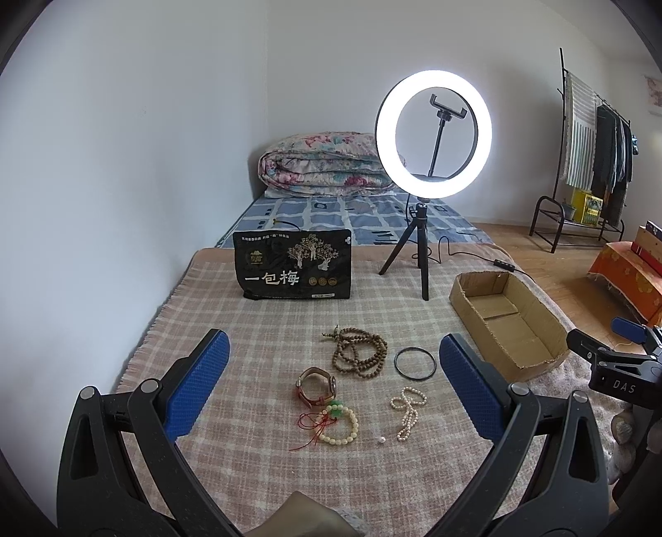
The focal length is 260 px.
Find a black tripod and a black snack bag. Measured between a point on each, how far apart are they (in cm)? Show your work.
Black tripod: pixel (419, 220), depth ≈ 51.1 cm
Black snack bag: pixel (277, 263), depth ≈ 50.1 cm
Offset in the image plane ≈ 30.7 cm
Depth offset = 51.1 - 50.1 = 1.0 cm
Straight-line distance = sqrt(offset in the image plane^2 + depth offset^2) = sqrt(30.7^2 + 1.0^2) = 30.7 cm
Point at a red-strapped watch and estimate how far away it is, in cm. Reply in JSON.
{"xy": [322, 400], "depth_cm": 30.7}
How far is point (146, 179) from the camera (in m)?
0.420
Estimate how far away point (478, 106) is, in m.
0.365
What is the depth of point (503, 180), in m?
1.694
